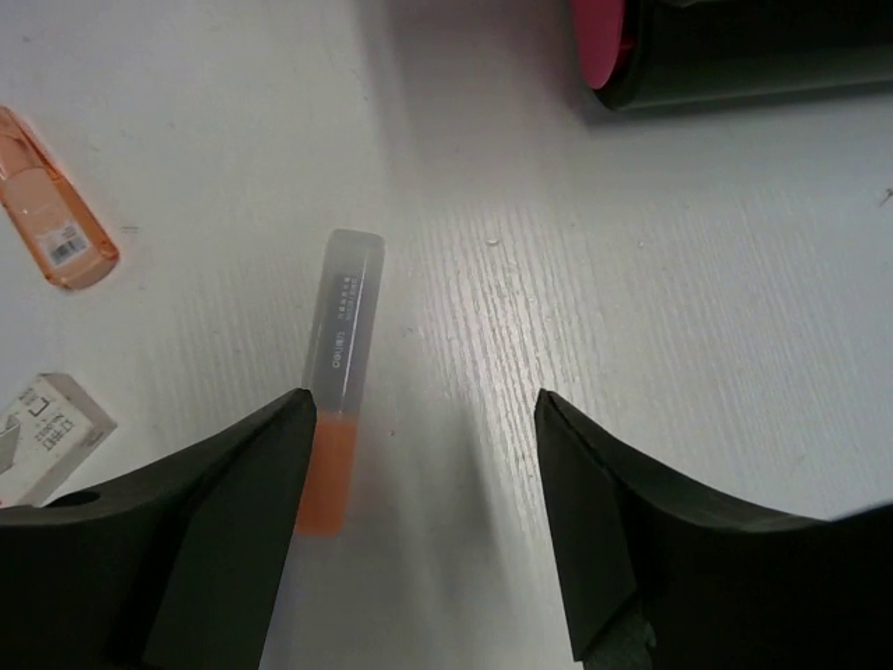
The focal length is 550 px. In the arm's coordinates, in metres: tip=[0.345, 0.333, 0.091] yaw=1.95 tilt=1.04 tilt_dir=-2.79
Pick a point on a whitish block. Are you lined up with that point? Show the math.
Whitish block: at (49, 432)
Going straight down, the gripper lands at: (422, 412)
Gap right in the image ≈ -0.139 m
Gap up in the image ≈ -0.009 m
Image right, in the arm's axes = (cos(yaw), sin(yaw)) = (cos(1.95), sin(1.95)) = (-0.370, 0.929)
Image up, in the arm's axes = (-sin(yaw), cos(yaw)) = (-0.929, -0.370)
Move = gap right × image right + gap up × image up = -0.139 × (-0.370, 0.929) + (-0.009) × (-0.929, -0.370) = (0.060, -0.126) m
Target = tip + move = (0.345, 0.333) + (0.060, -0.126) = (0.405, 0.207) m
Length of the move = √(0.060² + (-0.126)²) = 0.140 m
Lined up (within 0.02 m)? 0.140 ≥ 0.02, so no
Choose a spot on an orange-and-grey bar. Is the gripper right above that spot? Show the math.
Orange-and-grey bar: at (338, 366)
Going straight down, the gripper lands at: (422, 412)
Gap right in the image ≈ -0.032 m
Gap up in the image ≈ 0.016 m
Image right, in the arm's axes = (cos(yaw), sin(yaw)) = (cos(1.95), sin(1.95)) = (-0.370, 0.929)
Image up, in the arm's axes = (-sin(yaw), cos(yaw)) = (-0.929, -0.370)
Move = gap right × image right + gap up × image up = -0.032 × (-0.370, 0.929) + 0.016 × (-0.929, -0.370) = (-0.003, -0.036) m
Target = tip + move = (0.345, 0.333) + (-0.003, -0.036) = (0.342, 0.297) m
Length of the move = √((-0.003)² + (-0.036)²) = 0.036 m
Lined up (within 0.02 m)? 0.036 ≥ 0.02, so no
